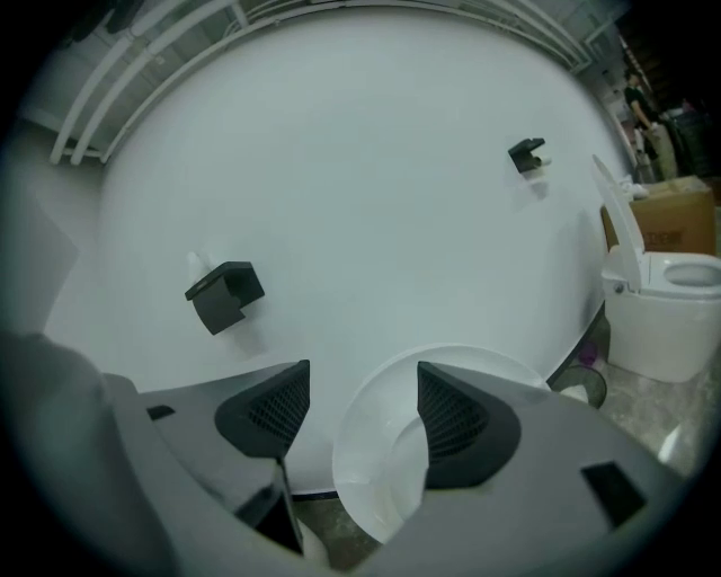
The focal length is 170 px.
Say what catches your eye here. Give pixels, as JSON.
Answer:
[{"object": "round white seat", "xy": [383, 473]}]

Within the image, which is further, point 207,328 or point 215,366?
point 215,366

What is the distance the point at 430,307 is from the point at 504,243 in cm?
34.5

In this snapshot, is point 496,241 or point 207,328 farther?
point 496,241

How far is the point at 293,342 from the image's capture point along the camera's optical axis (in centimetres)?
46.4

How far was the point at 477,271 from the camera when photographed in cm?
47.2

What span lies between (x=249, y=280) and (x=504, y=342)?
0.857 m

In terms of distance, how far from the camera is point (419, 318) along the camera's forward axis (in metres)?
0.474

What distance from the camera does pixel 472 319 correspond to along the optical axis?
1.581 ft

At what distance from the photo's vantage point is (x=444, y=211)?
1.492ft

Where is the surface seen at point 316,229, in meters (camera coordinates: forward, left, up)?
(0.446, 0.131, 0.156)

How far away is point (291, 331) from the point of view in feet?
1.514

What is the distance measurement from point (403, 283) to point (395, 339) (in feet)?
0.541

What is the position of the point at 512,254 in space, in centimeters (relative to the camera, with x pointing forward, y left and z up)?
(47.3, -51.4, 11.0)

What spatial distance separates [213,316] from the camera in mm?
351

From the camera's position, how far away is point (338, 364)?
47.4 cm

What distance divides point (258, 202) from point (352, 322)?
455mm
